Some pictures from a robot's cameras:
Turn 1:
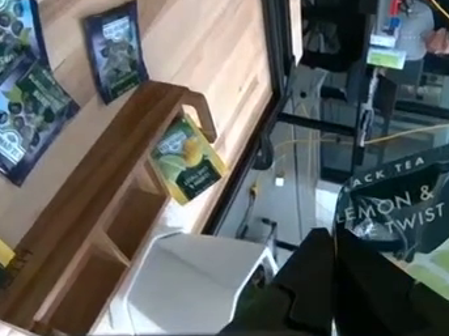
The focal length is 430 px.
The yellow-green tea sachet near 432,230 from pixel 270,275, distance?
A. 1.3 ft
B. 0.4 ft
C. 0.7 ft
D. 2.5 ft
A.
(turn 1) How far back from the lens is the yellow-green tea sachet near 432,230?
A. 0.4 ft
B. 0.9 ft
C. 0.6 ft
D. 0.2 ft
A.
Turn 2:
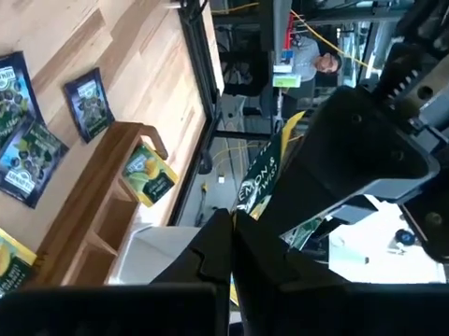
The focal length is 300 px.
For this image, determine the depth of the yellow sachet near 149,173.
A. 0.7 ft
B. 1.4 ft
B.
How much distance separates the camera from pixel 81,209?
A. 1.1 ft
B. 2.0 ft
A.
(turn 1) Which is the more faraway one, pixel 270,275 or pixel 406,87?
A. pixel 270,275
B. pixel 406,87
B.
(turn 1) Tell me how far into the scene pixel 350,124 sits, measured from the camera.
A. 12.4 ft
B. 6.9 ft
A.
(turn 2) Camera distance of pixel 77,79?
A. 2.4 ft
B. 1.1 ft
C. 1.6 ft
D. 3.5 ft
B.
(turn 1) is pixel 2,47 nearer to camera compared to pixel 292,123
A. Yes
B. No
A.
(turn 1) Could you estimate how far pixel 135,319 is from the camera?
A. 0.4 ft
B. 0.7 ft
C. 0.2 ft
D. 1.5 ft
D.
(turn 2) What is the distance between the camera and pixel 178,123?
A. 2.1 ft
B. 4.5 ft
A.
